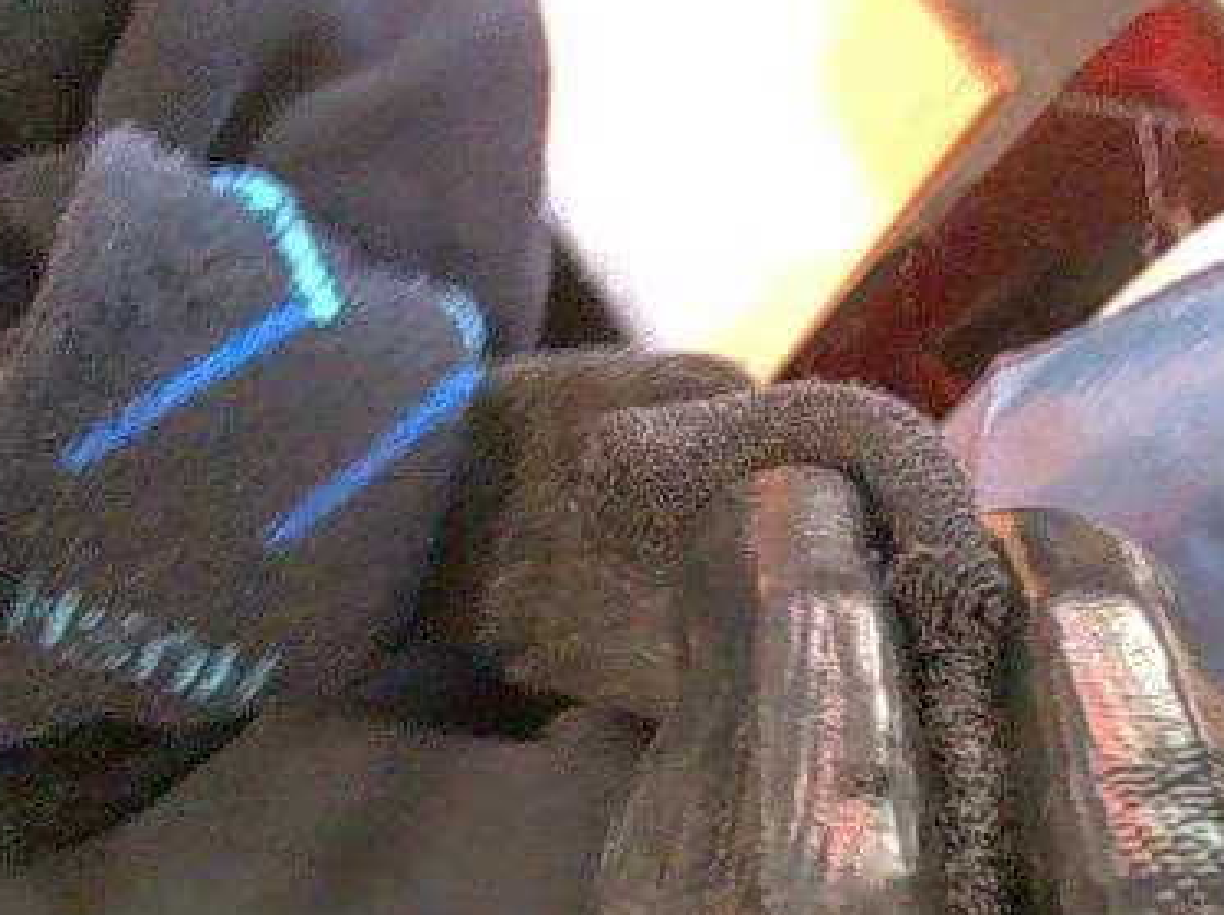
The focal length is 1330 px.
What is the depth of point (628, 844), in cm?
6.5
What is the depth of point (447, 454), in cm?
12.8
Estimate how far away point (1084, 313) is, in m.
0.506
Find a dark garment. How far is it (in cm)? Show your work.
Position in the image: (231, 441)
Opposite edges: (68, 726), (327, 236)
Apparent size = sqrt((327 - 68)^2 + (726 - 236)^2) = 554 px
Physical size: about 4.9 cm
Distance from the camera = focal length * physical size / apparent size = 1330 * 4.9 / 554 = 11.8 cm
